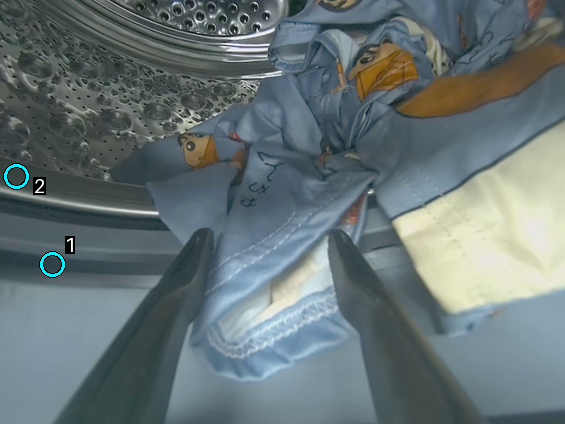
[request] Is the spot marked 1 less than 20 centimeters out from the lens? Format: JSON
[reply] {"estimate": true}
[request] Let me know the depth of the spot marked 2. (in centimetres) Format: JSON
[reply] {"estimate_cm": 12.3}
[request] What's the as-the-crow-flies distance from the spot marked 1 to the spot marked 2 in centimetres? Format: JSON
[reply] {"estimate_cm": 4.4}
